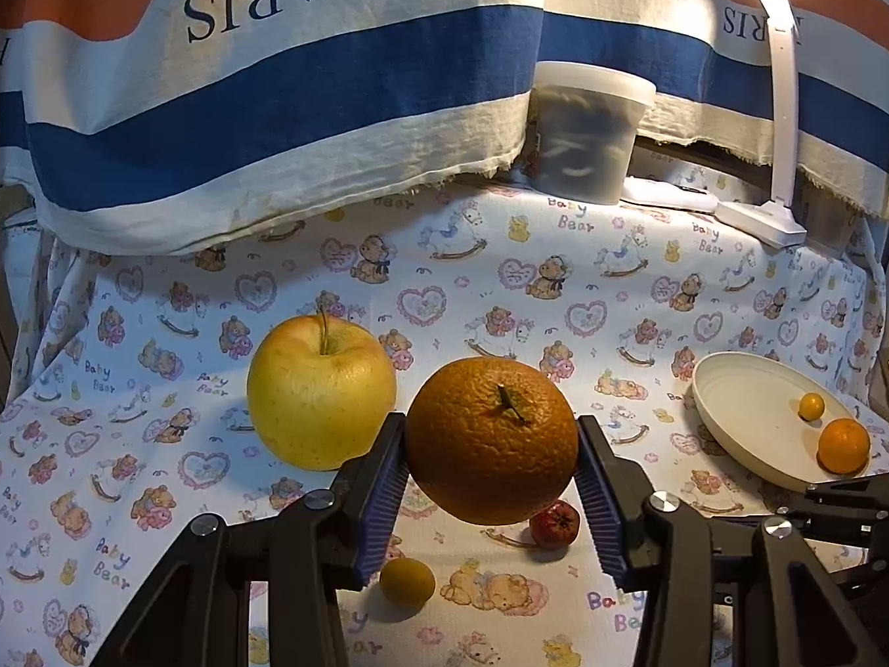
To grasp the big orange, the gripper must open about 45 mm.
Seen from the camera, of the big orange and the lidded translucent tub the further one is the lidded translucent tub.
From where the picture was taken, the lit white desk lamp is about 256 mm away.
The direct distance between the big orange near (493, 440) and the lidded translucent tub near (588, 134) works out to 258 mm.
